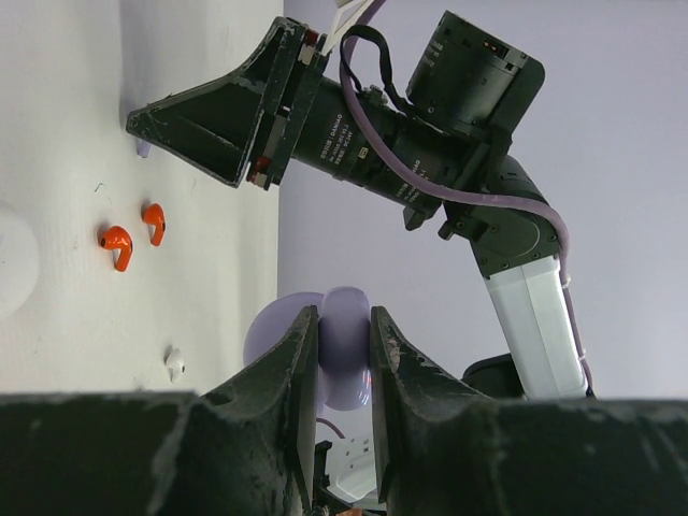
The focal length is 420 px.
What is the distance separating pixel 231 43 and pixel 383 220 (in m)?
0.428

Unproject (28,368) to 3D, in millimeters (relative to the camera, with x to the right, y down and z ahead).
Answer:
(-154, 53, 198)

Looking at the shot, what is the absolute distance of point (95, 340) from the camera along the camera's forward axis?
0.812 feet

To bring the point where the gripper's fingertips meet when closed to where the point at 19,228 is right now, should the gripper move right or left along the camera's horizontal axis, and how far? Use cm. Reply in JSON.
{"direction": "left", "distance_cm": 14.2}

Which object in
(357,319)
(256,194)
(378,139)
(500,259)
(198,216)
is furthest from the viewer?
(256,194)

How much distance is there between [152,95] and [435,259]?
607mm

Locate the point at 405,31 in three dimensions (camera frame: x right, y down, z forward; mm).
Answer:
(98, -400, 740)

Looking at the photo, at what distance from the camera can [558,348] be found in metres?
0.350

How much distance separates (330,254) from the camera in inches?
32.14

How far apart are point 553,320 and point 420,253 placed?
47.6cm

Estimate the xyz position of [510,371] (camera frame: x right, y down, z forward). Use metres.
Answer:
(0.172, 0.123, 0.449)

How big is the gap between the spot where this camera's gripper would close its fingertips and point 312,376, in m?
0.064

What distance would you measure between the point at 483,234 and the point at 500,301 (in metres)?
0.073

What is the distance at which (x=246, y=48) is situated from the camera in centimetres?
51.0

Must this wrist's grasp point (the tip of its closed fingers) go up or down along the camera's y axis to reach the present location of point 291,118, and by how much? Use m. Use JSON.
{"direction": "up", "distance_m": 0.099}

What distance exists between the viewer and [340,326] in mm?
144

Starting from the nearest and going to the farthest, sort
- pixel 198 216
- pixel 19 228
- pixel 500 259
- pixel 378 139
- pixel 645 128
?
pixel 19 228 < pixel 378 139 < pixel 500 259 < pixel 198 216 < pixel 645 128

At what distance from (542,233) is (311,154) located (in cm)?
16.5

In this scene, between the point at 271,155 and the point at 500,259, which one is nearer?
the point at 271,155

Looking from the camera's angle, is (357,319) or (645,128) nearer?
(357,319)

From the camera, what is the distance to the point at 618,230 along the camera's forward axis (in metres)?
0.780

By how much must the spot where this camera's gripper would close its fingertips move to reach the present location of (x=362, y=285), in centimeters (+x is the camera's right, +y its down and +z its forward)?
(2.6, 3.6, 67.5)

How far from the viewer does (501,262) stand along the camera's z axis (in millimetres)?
303

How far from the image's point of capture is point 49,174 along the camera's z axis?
0.204m

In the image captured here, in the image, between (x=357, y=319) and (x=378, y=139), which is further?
(x=378, y=139)

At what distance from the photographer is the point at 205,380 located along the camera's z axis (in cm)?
43.6

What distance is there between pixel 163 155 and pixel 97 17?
10.3 cm
